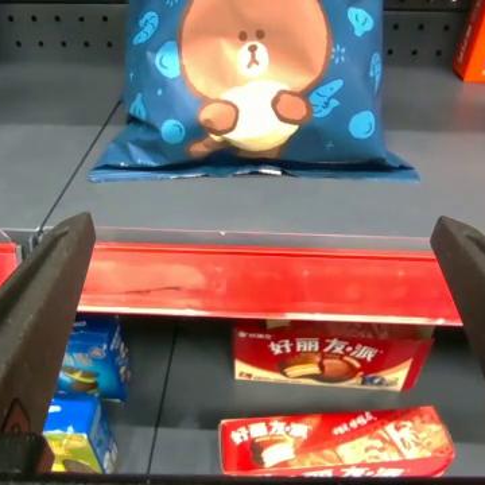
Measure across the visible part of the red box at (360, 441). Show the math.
Real span ≈ 25.2 cm
Edge pixels: (220, 441), (451, 441)
Span in the image = 451 - 220 = 231 px
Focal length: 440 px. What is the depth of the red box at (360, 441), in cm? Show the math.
Depth = focal length * real span / span in the image = 440 * 25.2 / 231 = 48.0 cm
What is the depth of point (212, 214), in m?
0.265
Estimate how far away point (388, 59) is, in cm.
47.3
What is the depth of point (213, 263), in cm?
24.3
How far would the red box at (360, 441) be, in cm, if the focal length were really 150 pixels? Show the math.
Depth = focal length * real span / span in the image = 150 * 25.2 / 231 = 16.4 cm
